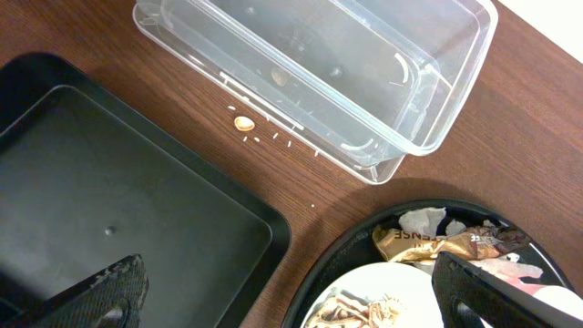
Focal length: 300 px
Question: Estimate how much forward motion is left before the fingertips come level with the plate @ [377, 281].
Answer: Something like 0.135 metres.

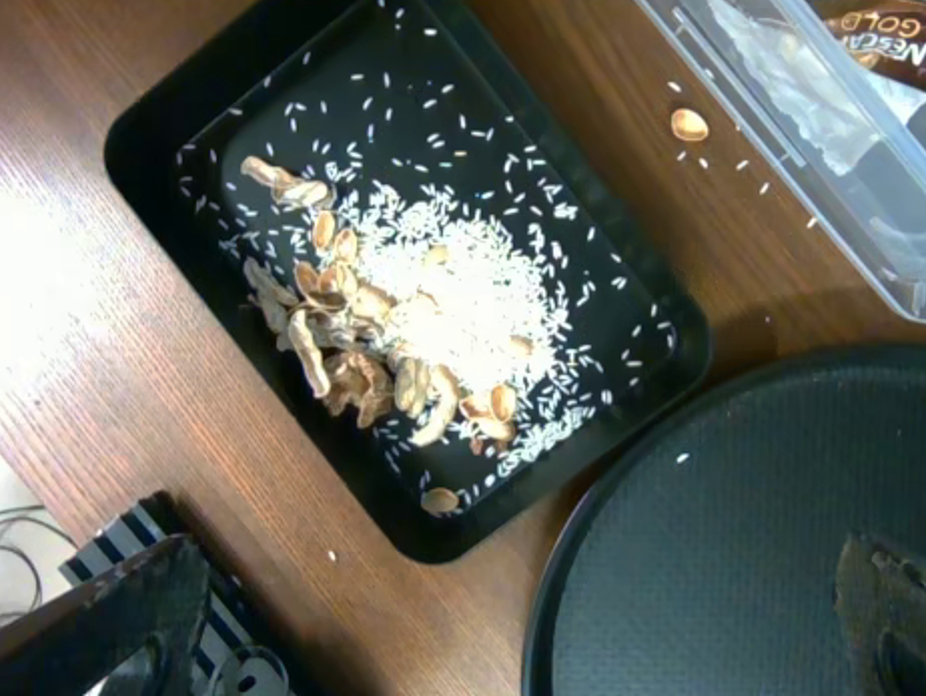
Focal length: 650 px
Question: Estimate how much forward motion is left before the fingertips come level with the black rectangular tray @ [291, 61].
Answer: Something like 0.303 metres.

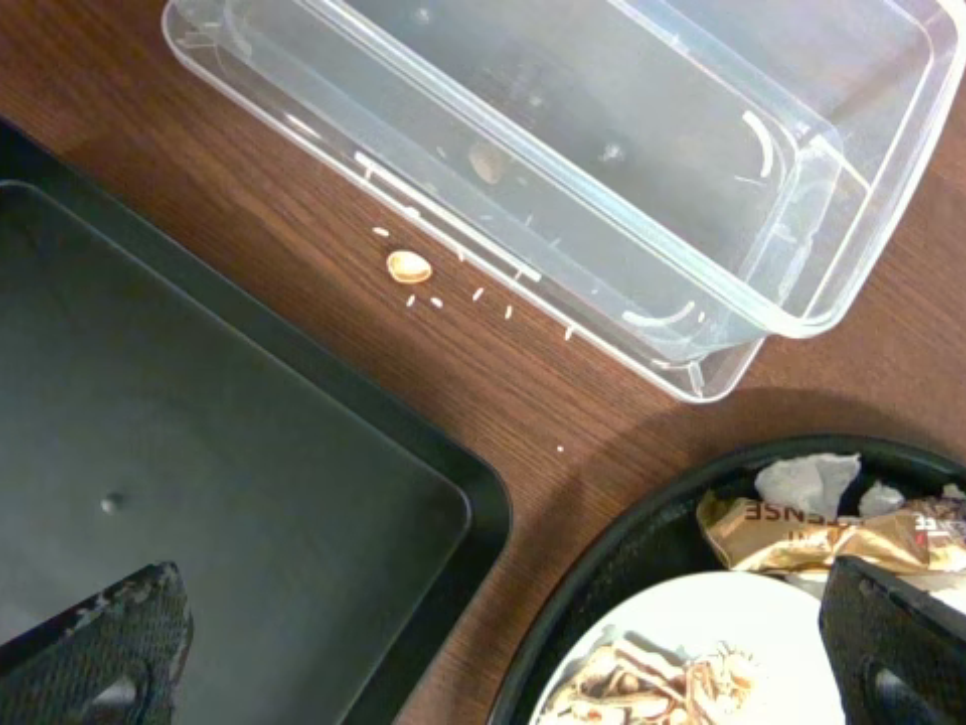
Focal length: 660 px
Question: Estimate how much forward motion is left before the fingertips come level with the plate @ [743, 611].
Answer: Something like 0.138 metres.

